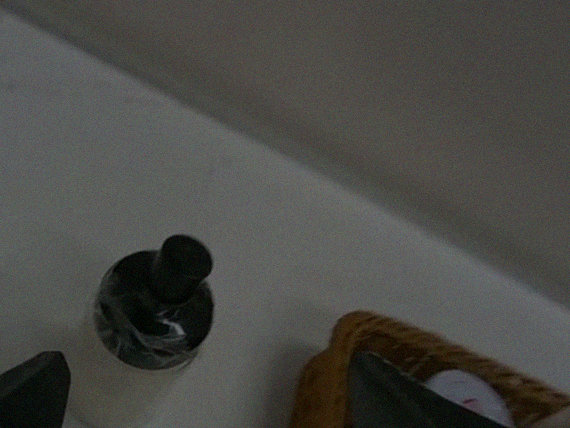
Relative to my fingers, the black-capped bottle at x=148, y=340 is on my left.
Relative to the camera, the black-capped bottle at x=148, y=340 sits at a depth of 27.0 cm.
